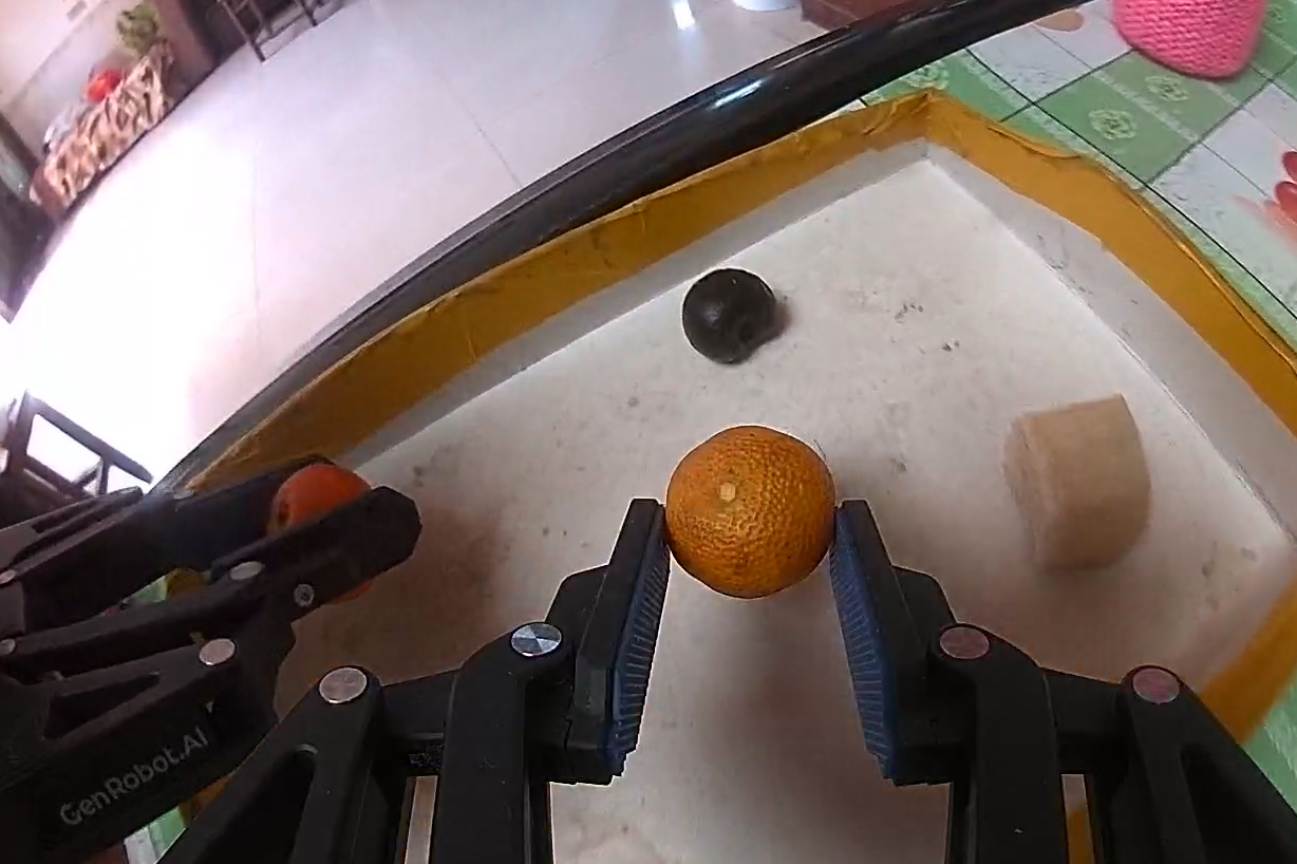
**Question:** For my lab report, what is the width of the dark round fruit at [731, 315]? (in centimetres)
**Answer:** I'd say 2.5 cm.

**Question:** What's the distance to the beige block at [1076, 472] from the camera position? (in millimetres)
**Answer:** Close to 119 mm.

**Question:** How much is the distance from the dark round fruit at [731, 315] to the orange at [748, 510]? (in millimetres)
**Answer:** Approximately 76 mm.

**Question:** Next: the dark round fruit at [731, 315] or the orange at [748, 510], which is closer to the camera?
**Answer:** Going with the orange.

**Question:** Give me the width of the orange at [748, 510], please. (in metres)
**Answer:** Around 0.029 m across.

